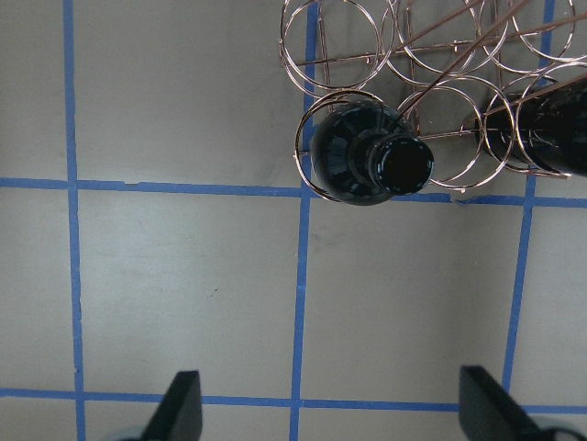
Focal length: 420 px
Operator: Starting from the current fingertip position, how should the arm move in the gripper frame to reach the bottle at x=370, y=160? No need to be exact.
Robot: 1 inch right, 3 inches up, 2 inches forward
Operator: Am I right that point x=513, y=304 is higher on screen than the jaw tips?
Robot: yes
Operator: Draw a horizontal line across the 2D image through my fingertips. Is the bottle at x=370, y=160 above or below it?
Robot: above
